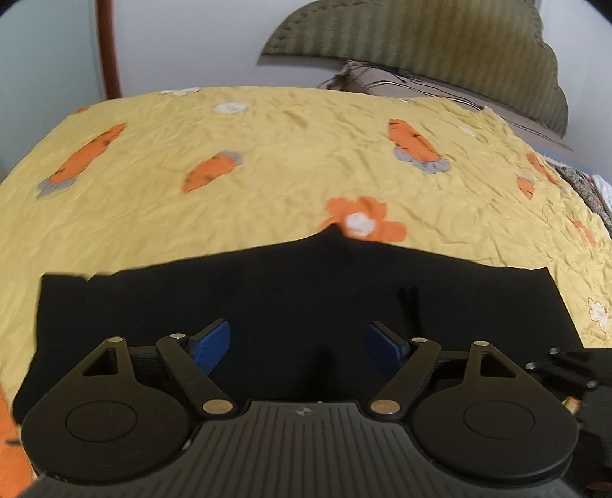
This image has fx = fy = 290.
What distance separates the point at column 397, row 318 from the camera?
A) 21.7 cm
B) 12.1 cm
A
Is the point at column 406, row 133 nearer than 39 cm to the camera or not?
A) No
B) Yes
A
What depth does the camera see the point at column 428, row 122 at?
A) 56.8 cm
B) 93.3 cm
A
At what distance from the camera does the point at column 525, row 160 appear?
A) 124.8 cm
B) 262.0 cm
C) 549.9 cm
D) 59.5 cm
D
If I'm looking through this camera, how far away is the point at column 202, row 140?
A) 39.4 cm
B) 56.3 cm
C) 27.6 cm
A
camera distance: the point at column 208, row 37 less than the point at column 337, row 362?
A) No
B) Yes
A
